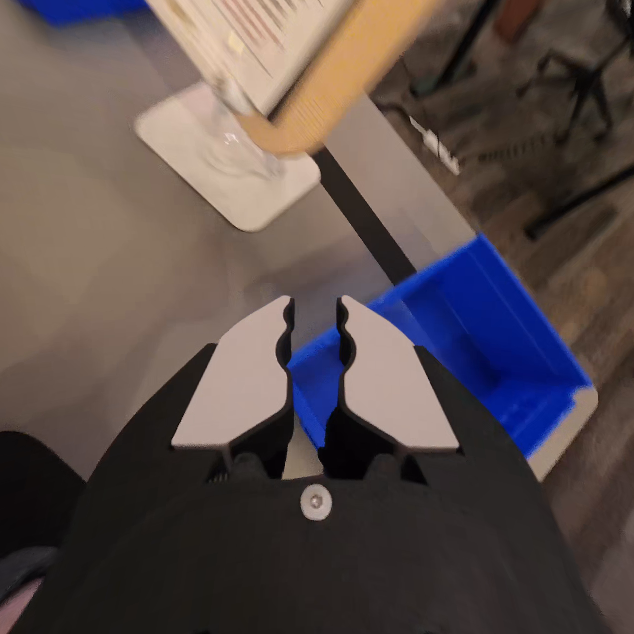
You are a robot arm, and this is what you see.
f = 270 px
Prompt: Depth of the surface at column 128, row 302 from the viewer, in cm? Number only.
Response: 31.7

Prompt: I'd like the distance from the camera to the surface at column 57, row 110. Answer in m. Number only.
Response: 0.353

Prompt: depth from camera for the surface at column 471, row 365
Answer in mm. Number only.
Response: 389

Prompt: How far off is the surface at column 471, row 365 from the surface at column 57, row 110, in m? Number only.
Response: 0.666

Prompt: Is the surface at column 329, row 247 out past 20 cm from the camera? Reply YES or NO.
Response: YES.

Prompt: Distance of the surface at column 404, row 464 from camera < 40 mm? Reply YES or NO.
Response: NO.

